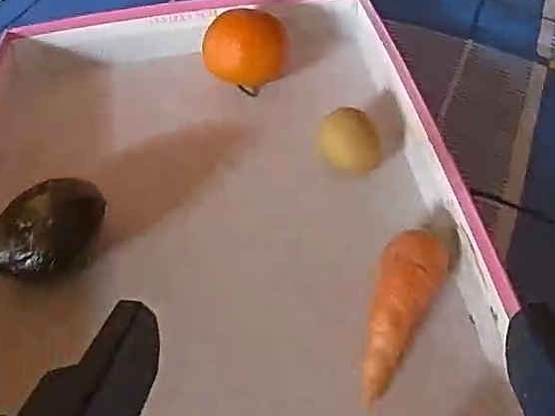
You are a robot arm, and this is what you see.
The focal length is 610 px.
If you swept your gaze across the photo from one side edge to the other, which edge, right or left, should you start from to reach the carrot as early as possible? Answer: Right.
Which direction, left or right, is a sideways-moving arm going if it passes over the carrot before the dark round wrinkled fruit seen at [45, 232]? Answer: Left.
Which side of the dark round wrinkled fruit seen at [45, 232] is the small tan fruit seen at [348, 141] on, right or left? Answer: Right.
